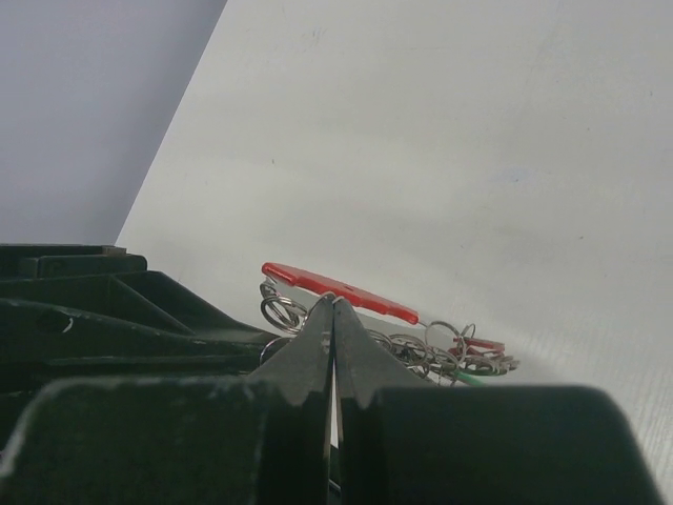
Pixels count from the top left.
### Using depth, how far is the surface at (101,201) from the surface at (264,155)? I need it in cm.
About 38.4 centimetres

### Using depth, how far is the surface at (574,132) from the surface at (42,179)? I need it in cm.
About 76.9 centimetres

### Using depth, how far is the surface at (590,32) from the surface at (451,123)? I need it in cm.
About 14.6 centimetres

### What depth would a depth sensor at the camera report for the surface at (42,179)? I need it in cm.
About 67.5 centimetres

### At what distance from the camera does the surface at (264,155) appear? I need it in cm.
About 57.7 centimetres

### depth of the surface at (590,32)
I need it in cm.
About 38.2 centimetres

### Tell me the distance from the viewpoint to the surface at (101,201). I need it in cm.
About 75.8 centimetres

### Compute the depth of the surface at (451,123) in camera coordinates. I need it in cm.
About 43.3 centimetres

